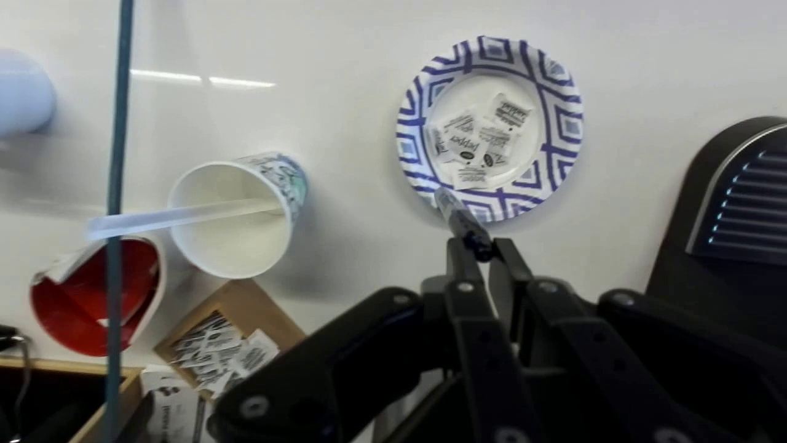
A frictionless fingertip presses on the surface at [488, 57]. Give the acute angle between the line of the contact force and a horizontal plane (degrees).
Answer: 44
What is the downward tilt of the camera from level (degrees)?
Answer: 71
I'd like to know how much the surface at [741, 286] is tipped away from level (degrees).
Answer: 54
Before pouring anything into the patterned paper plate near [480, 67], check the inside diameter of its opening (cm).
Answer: 14
